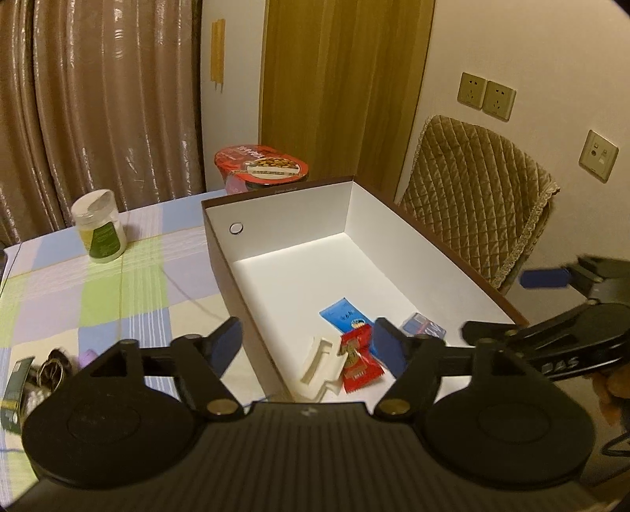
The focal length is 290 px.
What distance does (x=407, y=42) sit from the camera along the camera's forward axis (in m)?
0.628

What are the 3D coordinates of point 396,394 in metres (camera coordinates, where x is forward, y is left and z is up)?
(0.065, -0.022, -0.036)

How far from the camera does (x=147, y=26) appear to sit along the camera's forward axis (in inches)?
33.15

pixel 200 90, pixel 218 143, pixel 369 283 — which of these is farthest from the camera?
pixel 200 90

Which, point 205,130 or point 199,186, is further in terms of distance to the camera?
point 199,186

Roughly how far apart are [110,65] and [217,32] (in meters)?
0.629

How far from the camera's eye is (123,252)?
17.10 inches

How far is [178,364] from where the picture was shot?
7.7 cm

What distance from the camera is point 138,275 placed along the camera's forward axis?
403 mm

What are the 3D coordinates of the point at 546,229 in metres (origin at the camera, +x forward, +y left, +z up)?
(0.544, -0.580, 0.054)

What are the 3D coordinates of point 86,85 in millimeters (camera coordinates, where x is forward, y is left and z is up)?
(860, 993, 740)

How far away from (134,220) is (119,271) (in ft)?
0.484

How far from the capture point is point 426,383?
6.8cm

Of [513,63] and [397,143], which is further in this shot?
[397,143]

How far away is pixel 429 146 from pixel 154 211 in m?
0.710

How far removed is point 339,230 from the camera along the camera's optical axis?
514mm

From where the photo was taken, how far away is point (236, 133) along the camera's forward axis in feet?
2.578

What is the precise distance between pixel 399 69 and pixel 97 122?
1.282m

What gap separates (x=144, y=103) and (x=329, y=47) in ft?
3.163

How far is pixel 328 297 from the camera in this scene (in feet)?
1.341

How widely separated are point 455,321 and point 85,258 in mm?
596

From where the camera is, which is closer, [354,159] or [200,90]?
[354,159]

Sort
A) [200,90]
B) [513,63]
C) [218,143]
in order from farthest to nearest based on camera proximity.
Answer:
[200,90], [218,143], [513,63]
